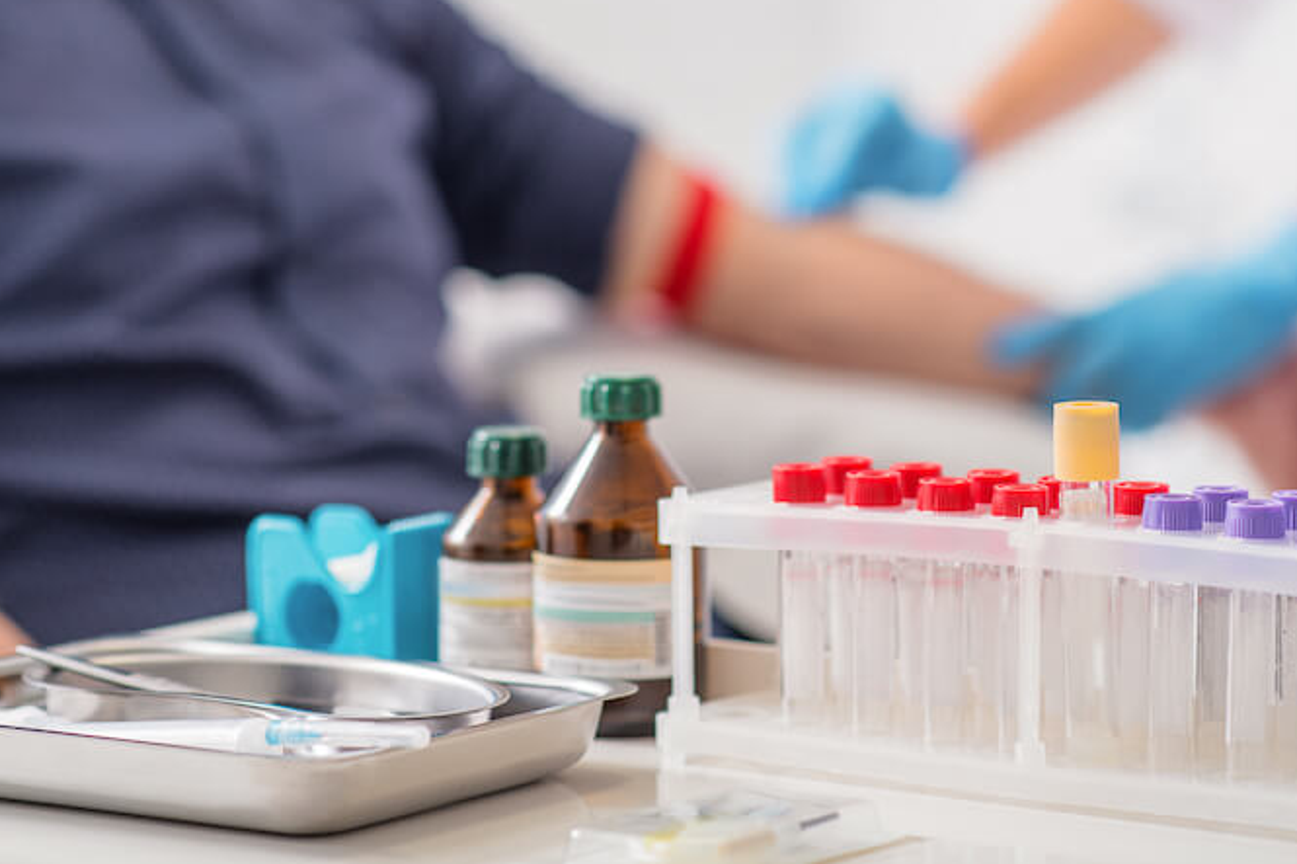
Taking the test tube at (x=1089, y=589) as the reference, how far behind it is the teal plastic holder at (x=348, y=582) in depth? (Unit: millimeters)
152 mm
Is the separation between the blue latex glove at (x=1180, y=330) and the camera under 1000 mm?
nope
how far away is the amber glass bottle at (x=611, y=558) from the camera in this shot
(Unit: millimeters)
904 mm
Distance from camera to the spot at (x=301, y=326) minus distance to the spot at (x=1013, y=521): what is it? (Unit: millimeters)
605 mm
